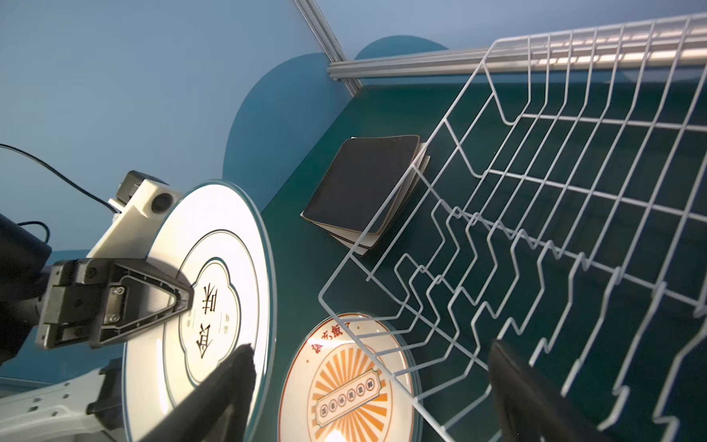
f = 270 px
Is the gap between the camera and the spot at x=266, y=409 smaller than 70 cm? yes
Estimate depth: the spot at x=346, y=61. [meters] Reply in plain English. In this image, the depth of the spot at x=346, y=61 is roughly 0.737 m.
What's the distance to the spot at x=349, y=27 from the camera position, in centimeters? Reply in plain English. The camera is separated from the spot at x=349, y=27 by 66.8 cm.
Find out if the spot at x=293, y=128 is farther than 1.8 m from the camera no
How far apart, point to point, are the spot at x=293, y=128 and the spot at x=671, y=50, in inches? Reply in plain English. The distance from the spot at x=293, y=128 to the spot at x=671, y=50 is 29.2 in.
